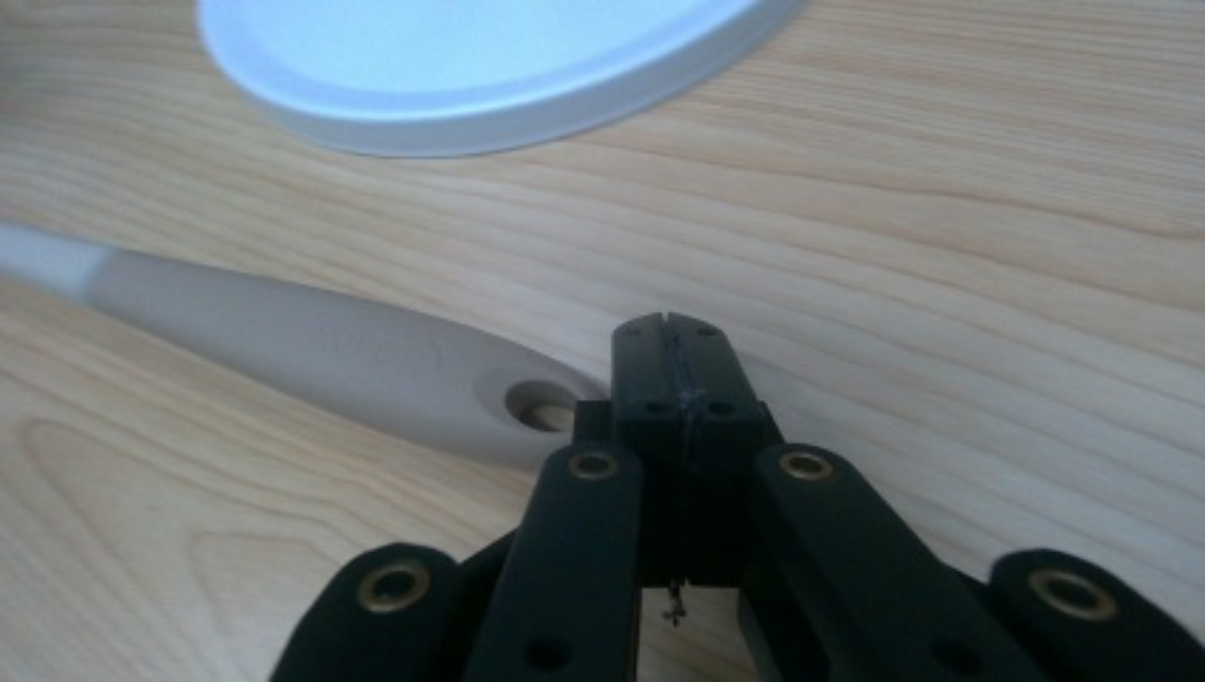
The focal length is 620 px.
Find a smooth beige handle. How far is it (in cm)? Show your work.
Pixel: (416, 376)
Opposite edges: (325, 406), (355, 300)
Apparent span = sqrt((355 - 325)^2 + (406 - 300)^2) = 110 px
True span ≈ 2.0 cm
Distance from the camera = focal length * true span / apparent span = 620 * 2.0 / 110 = 11.3 cm
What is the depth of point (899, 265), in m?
0.119
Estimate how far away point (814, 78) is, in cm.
14.8
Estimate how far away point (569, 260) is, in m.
0.134
